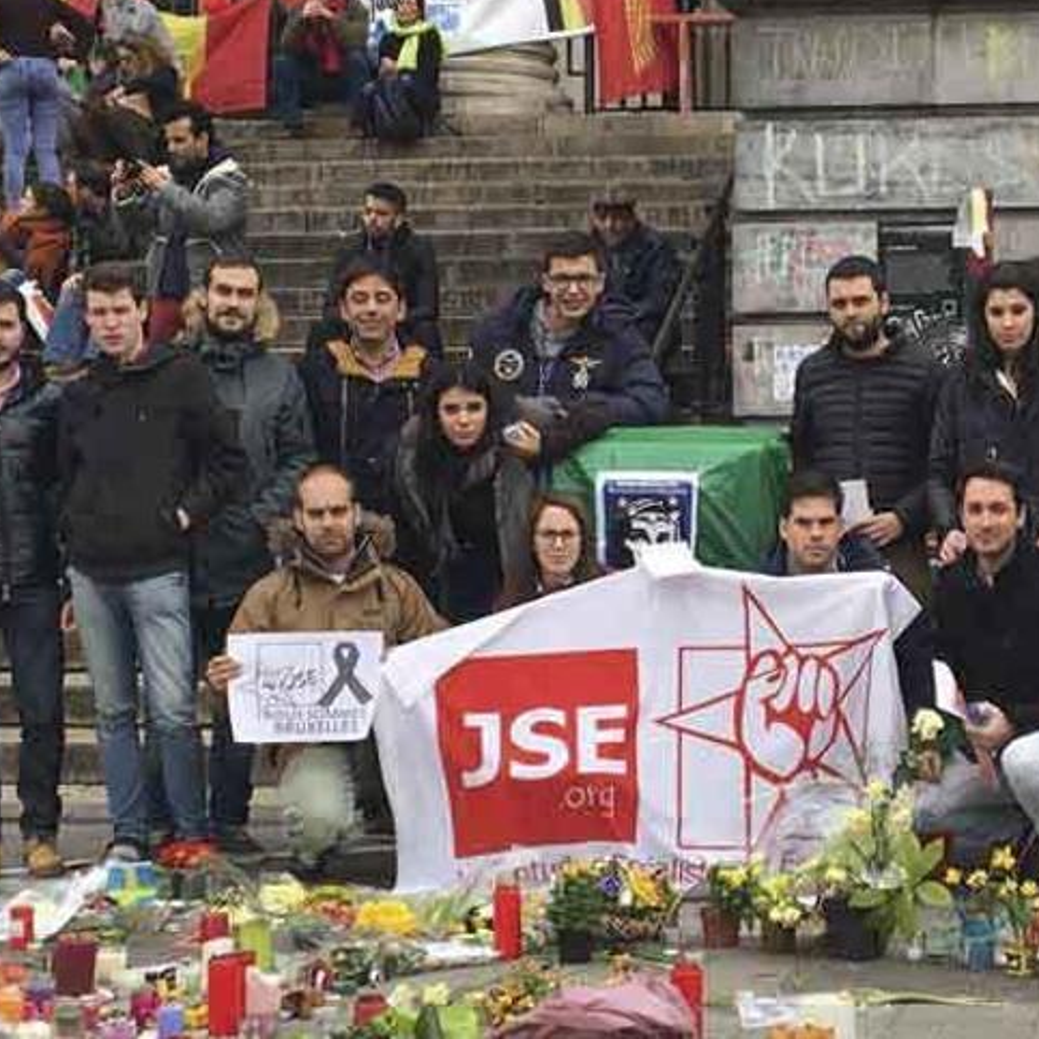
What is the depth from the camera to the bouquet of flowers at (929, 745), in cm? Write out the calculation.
Edges: (933, 706), (933, 782)
True size across the view ≈ 22.6 cm
Size in the image = 782 - 706 = 76 px
Focal length ≈ 2890 px
Depth = focal length × true size / size in the image = 2890 × 22.6 / 76 = 859.4 cm
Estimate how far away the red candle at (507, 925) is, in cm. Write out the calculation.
Edges: (505, 880), (508, 960)
True size across the view ≈ 22.2 cm
Size in the image = √((508 - 505)² + (960 - 880)²) = 80 px
Depth = focal length × true size / size in the image = 2890 × 22.2 / 80 = 802.0 cm
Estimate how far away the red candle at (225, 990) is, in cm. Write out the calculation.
Edges: (229, 952), (223, 1038)
True size across the view ≈ 20.3 cm
Size in the image = √((229 - 223)² + (1038 - 952)²) = 86 px
Depth = focal length × true size / size in the image = 2890 × 20.3 / 86 = 682.2 cm
